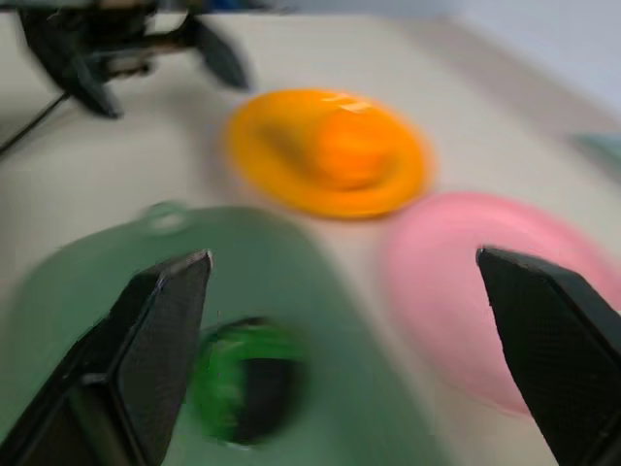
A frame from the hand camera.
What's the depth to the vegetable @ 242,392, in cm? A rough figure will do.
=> 17 cm
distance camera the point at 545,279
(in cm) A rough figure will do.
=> 7 cm
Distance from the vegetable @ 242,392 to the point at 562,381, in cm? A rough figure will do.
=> 14 cm
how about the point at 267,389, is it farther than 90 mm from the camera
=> Yes
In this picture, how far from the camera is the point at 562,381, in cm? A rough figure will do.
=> 7 cm
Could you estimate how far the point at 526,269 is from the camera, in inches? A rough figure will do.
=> 3 in
